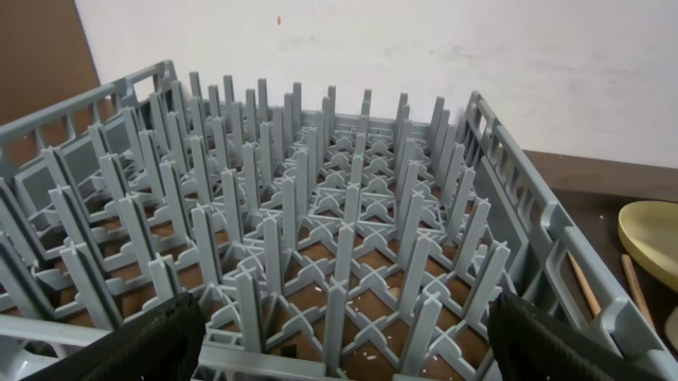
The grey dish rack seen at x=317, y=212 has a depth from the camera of 37 centimeters.
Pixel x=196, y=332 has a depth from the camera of 10 centimeters.
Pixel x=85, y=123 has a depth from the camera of 40 centimeters.
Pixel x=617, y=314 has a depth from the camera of 19 centimeters.
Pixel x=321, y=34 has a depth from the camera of 54 centimeters.
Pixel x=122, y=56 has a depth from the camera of 60 centimeters.
